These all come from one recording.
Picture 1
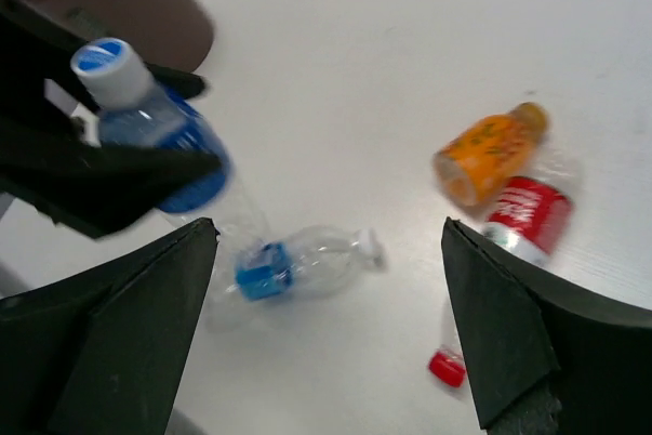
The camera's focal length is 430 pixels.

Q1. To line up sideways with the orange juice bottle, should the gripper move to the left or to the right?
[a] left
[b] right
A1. b

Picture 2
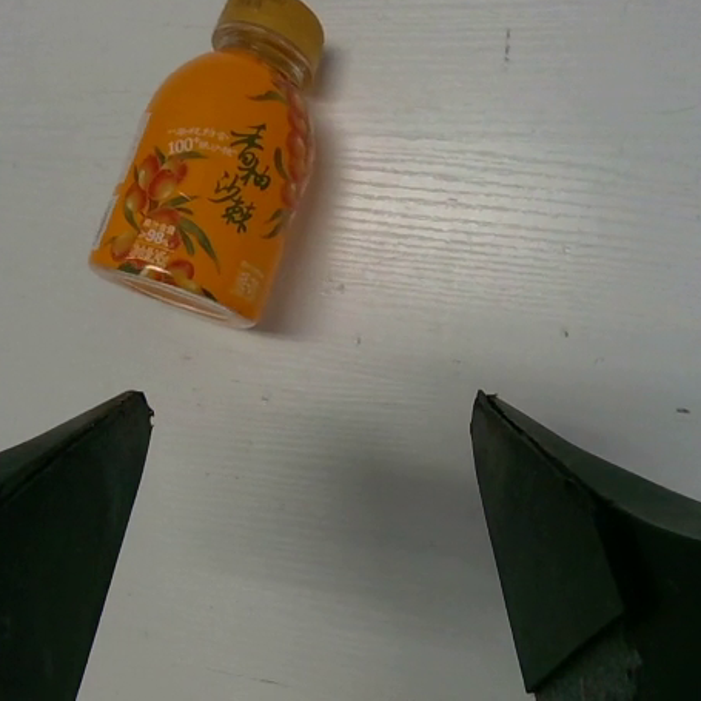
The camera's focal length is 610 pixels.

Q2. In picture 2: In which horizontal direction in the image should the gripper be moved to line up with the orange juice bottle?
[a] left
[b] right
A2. a

